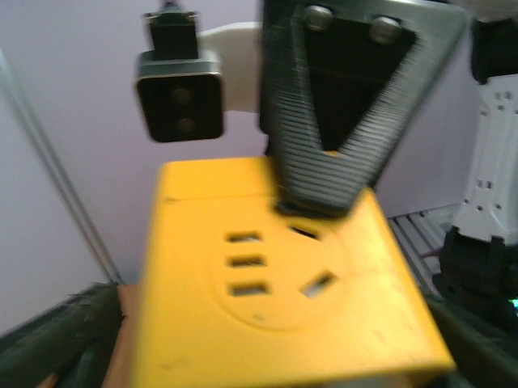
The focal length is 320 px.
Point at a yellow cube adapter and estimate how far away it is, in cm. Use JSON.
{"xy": [261, 298], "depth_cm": 6.3}
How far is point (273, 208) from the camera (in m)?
0.08
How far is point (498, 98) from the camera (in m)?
0.36
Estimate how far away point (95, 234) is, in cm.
80.2
